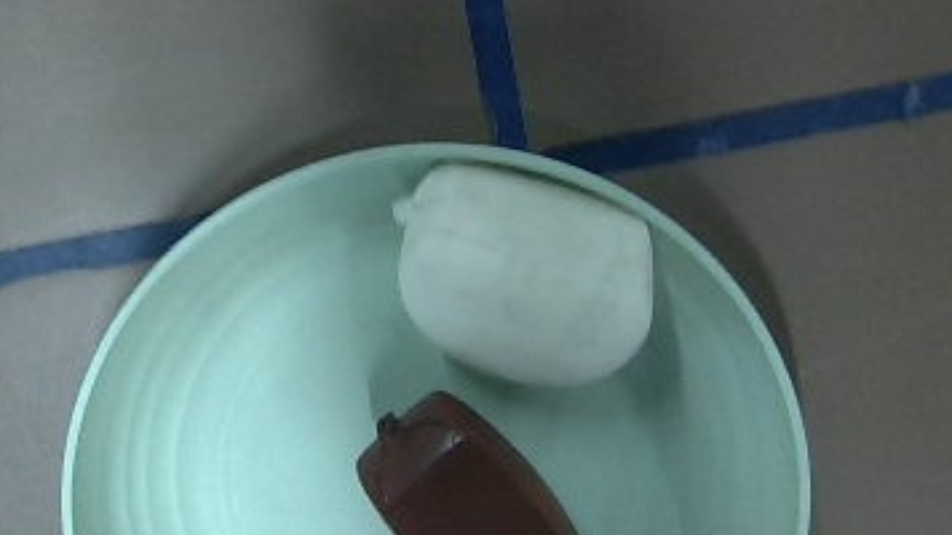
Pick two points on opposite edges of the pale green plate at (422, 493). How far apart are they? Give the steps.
True size ≈ 19.7 cm
Opposite edges: (65, 493), (806, 493)
Apparent size = 806 - 65 = 741 px
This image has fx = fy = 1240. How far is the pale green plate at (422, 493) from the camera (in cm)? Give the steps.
Distance from the camera = focal length × true size / apparent size = 1240 × 19.7 / 741 = 33.0 cm
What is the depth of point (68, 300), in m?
0.349
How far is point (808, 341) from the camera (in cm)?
34.6
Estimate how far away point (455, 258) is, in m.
0.300
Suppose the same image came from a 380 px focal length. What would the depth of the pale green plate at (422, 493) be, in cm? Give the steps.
Distance from the camera = focal length × true size / apparent size = 380 × 19.7 / 741 = 10.1 cm
